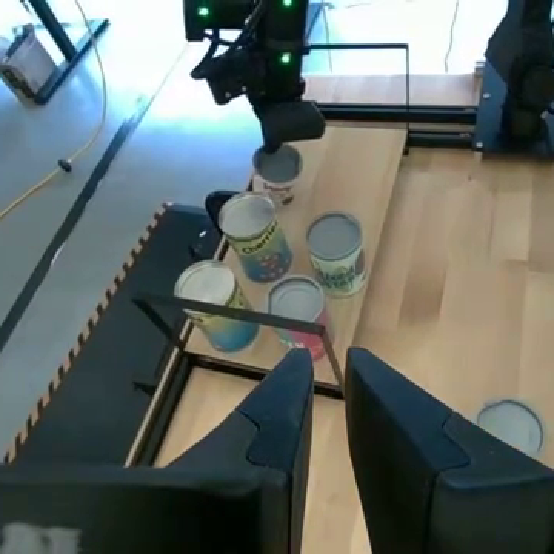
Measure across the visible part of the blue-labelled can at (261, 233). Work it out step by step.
True span ≈ 5.7 cm
Edge pixels: (234, 248), (279, 225)
Span in pixels = sqrt((279 - 234)^2 + (248 - 225)^2) = 51 px
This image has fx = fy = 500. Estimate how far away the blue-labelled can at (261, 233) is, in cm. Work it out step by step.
Distance = focal length * true span / span in pixels = 500 * 5.7 / 51 = 55.9 cm
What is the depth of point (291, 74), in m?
0.557
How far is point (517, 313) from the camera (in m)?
0.587
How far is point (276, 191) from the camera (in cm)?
67.7
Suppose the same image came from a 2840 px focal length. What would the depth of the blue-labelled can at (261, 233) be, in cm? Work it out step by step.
Distance = focal length * true span / span in pixels = 2840 * 5.7 / 51 = 317.4 cm
